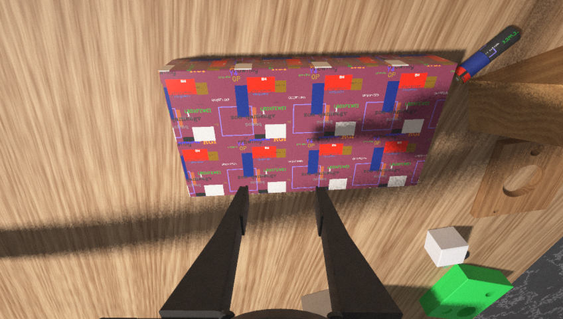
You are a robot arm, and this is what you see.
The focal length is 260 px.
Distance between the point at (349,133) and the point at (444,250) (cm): 22
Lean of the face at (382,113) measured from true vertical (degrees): 90
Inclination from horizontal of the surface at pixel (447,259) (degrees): 0
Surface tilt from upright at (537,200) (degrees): 90
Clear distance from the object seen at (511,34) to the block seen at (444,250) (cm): 20
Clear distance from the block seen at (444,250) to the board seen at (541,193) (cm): 3
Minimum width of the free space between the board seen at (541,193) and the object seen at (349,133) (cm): 10
